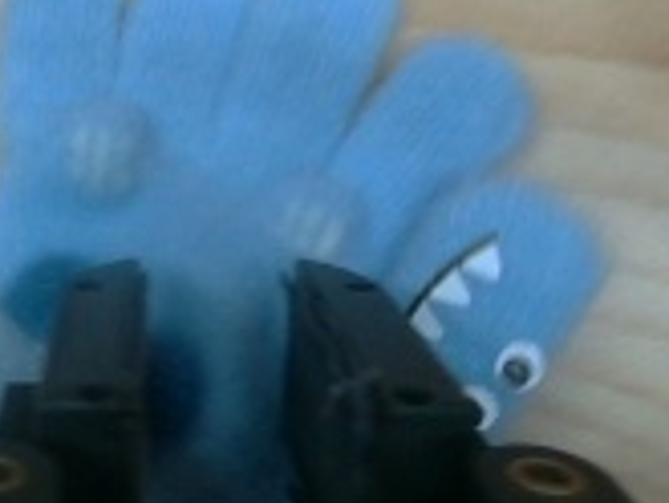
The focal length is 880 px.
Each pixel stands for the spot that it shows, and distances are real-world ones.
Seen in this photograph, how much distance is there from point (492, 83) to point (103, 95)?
0.056 meters

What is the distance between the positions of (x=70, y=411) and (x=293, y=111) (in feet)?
0.235

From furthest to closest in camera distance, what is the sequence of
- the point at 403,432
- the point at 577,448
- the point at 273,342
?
the point at 577,448 > the point at 273,342 > the point at 403,432

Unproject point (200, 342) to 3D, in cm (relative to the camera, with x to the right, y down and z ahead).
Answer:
(-1.5, 1.0, 10.0)

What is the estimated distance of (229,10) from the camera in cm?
13.4

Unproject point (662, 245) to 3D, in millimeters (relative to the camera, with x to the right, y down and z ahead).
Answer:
(44, -1, 135)

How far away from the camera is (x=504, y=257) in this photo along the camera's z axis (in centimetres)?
12.6

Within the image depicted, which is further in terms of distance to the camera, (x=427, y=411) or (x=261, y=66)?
(x=261, y=66)

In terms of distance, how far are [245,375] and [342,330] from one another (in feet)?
0.059

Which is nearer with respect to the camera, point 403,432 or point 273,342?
point 403,432

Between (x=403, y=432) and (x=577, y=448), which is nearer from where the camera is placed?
(x=403, y=432)

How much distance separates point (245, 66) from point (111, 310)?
0.186 ft

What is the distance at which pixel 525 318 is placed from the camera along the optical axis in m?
0.126

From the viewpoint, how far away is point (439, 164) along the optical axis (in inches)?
5.19

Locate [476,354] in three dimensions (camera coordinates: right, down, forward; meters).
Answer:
(0.018, 0.014, 0.124)

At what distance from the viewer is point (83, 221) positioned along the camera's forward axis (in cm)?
11.9

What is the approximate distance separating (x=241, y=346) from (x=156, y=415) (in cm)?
1.2

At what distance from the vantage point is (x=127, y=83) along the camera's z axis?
129mm

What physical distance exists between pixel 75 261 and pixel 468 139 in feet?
0.193

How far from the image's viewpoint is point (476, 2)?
143 mm

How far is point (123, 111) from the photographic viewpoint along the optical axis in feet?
0.411

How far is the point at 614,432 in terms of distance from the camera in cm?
12.6

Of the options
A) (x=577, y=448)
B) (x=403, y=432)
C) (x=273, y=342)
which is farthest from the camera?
(x=577, y=448)
